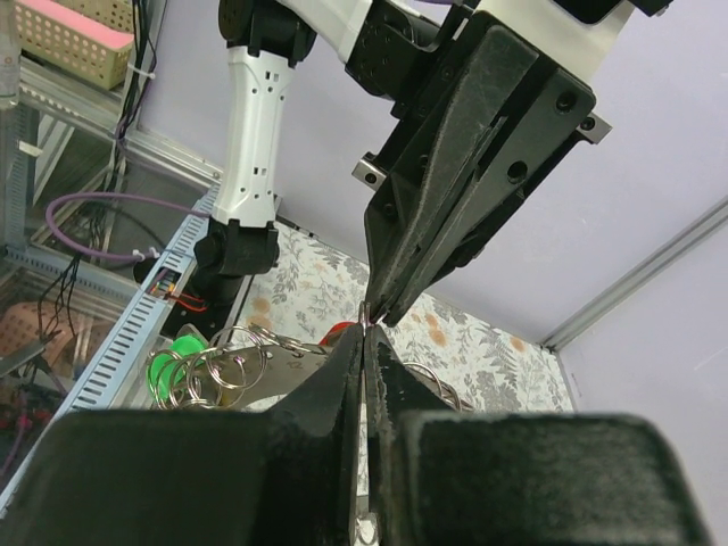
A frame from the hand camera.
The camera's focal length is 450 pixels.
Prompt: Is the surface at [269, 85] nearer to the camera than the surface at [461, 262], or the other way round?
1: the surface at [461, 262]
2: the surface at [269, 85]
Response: 1

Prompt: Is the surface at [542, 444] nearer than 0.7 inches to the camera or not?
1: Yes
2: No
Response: 2

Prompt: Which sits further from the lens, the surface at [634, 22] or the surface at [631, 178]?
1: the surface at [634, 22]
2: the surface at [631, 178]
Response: 2

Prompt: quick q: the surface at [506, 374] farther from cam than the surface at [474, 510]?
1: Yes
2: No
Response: 1

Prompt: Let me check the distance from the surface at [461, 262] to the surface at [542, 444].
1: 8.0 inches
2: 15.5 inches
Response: 1

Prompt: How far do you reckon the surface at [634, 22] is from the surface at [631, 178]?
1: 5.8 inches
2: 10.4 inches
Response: 2

